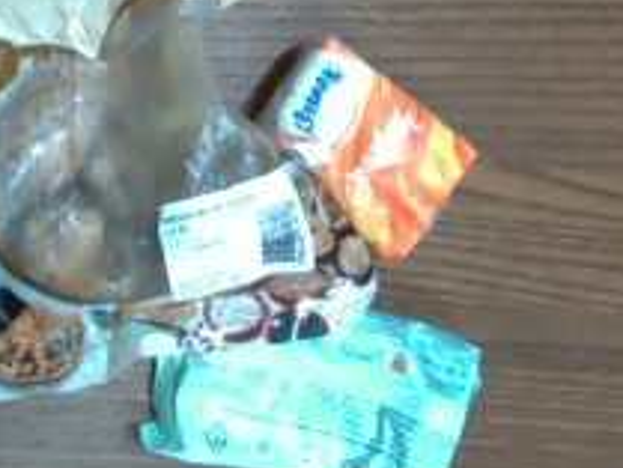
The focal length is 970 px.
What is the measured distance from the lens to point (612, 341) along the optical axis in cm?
43.9

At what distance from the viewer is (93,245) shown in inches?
12.16

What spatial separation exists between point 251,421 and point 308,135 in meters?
0.10

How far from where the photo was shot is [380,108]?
1.172 feet

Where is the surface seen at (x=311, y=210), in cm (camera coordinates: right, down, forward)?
(-0.1, -0.8, 32.4)

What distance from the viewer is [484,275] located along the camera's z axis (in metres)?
0.41

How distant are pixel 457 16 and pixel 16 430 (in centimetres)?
23.7

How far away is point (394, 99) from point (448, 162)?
32 millimetres

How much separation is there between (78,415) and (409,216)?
0.14 m

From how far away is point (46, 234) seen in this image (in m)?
0.31

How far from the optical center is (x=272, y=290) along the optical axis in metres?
0.33

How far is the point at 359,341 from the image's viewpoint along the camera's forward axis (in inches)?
13.98

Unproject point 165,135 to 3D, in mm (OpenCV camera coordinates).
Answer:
(-47, -31, 303)

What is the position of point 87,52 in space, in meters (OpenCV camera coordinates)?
(-0.072, -0.059, 0.305)

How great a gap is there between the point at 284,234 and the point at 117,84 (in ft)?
0.24

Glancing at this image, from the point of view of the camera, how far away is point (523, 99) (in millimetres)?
418

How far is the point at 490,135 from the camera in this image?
412 mm
